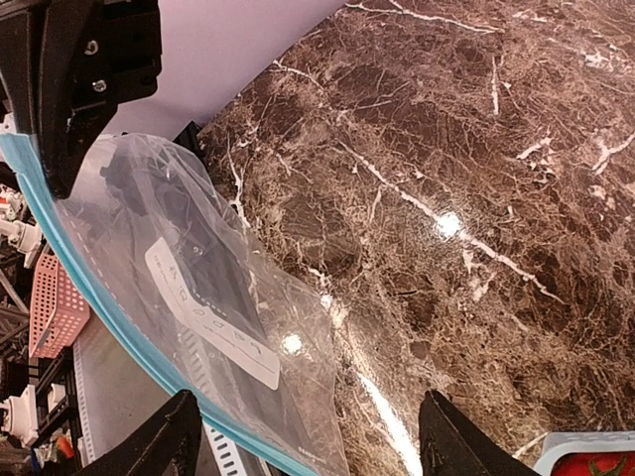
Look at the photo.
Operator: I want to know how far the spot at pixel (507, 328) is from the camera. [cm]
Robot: I'd say 22.1 cm.
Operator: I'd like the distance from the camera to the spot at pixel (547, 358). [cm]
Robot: Approximately 19.6 cm.
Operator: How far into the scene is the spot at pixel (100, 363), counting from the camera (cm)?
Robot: I'd say 50.5 cm.
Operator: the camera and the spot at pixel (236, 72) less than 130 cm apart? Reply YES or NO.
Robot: YES
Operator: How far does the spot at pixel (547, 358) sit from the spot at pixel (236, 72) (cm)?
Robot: I'd say 61.5 cm.
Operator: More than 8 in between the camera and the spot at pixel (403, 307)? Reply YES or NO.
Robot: YES
